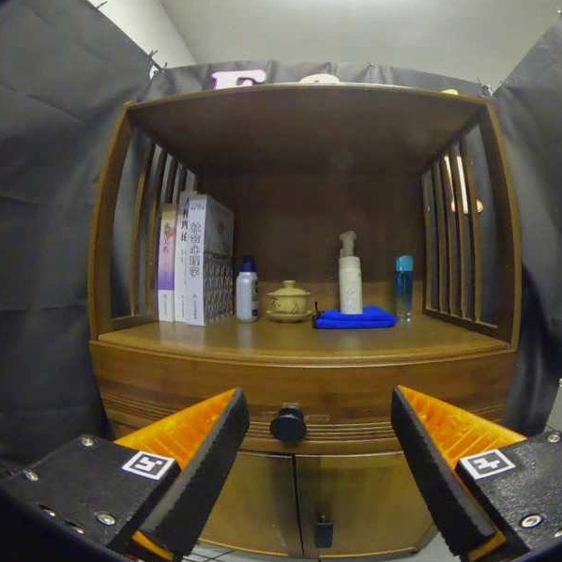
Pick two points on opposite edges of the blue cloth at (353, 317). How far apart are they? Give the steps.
Actual size ~ 13.1 cm
Edge pixels: (315, 319), (393, 316)
Apparent size = sqrt((393 - 315)**2 + (319 - 316)**2) = 78 px
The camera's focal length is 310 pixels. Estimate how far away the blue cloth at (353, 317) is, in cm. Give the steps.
Distance from the camera = focal length * actual size / apparent size = 310 * 13.1 / 78 = 52.1 cm
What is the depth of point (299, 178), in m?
0.692
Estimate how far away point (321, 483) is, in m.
0.284
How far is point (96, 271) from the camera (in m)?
0.318
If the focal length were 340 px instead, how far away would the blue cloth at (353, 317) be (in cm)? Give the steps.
Distance from the camera = focal length * actual size / apparent size = 340 * 13.1 / 78 = 57.1 cm
